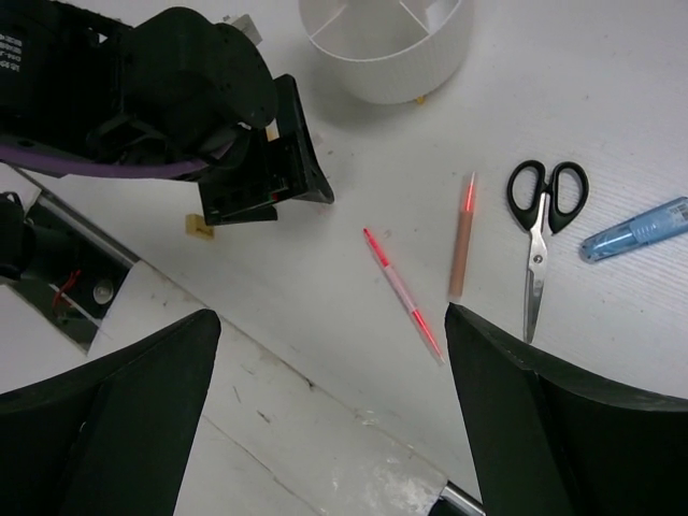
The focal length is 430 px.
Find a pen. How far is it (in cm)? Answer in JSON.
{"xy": [395, 280], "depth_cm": 39.0}
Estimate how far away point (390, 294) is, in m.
0.397
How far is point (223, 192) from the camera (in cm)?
34.3
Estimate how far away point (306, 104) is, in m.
0.456
